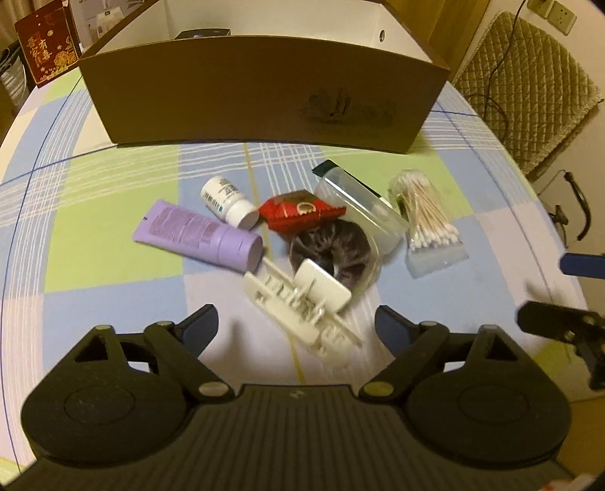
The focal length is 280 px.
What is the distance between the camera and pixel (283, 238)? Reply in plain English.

In this image, the depth of pixel (283, 238) is roughly 0.229 m.

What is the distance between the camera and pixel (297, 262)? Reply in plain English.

In this image, the depth of pixel (297, 262) is roughly 0.196 m.

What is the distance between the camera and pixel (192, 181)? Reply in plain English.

In this image, the depth of pixel (192, 181) is roughly 0.250 m.

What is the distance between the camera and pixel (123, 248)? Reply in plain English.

In this image, the depth of pixel (123, 248) is roughly 0.211 m.

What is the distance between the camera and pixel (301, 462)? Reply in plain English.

In this image, the depth of pixel (301, 462) is roughly 0.039 m.

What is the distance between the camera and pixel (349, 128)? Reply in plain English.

In this image, the depth of pixel (349, 128) is roughly 0.264 m.

